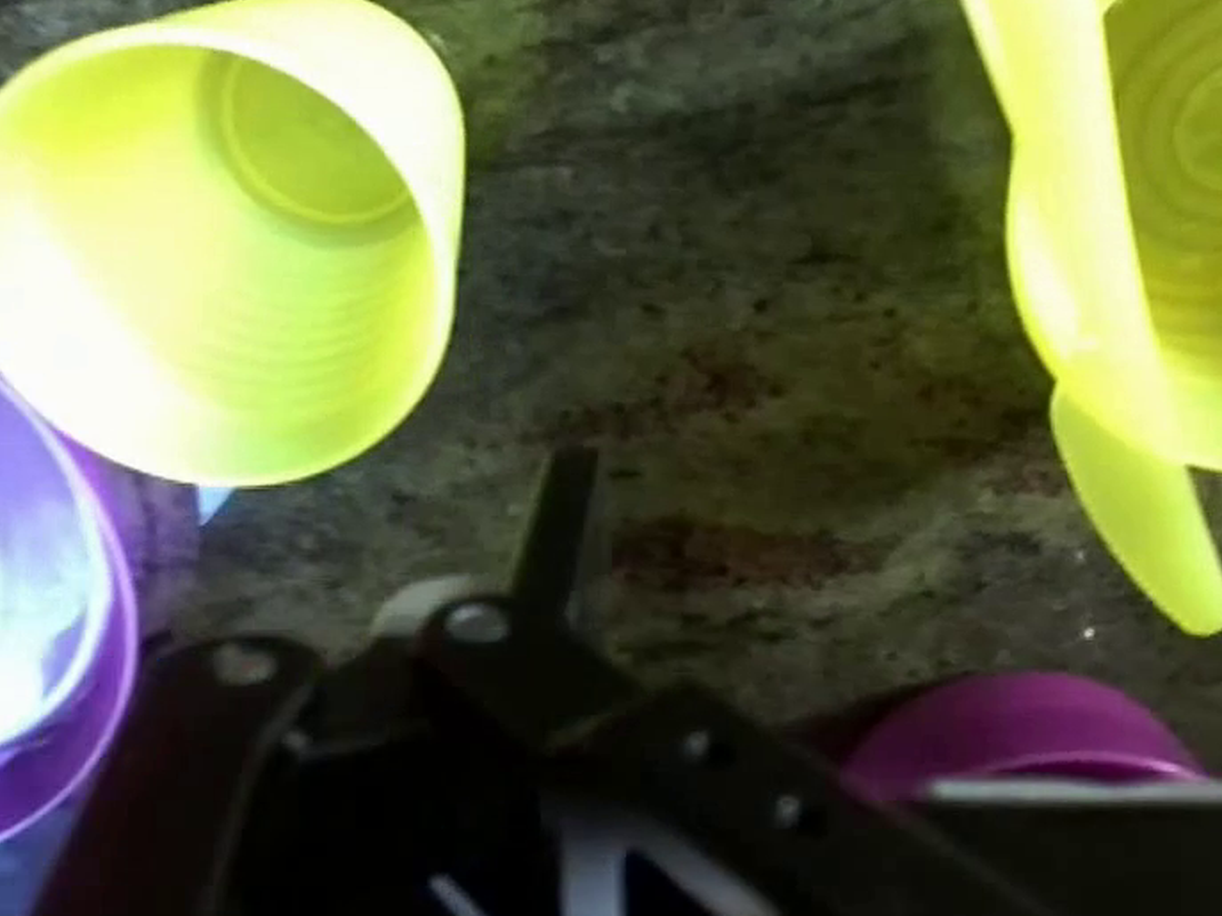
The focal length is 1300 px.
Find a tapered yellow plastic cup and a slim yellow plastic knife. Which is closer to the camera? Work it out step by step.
Tapered yellow plastic cup: at (207, 251), depth ≈ 26.3 cm
Slim yellow plastic knife: at (1080, 235), depth ≈ 23.4 cm
Compare the depths: 23.4 < 26.3
Answer: slim yellow plastic knife
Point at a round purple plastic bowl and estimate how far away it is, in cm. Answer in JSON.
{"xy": [1016, 731], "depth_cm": 31.7}
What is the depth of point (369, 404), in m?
0.223
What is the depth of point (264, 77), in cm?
27.4
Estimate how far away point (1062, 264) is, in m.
0.239
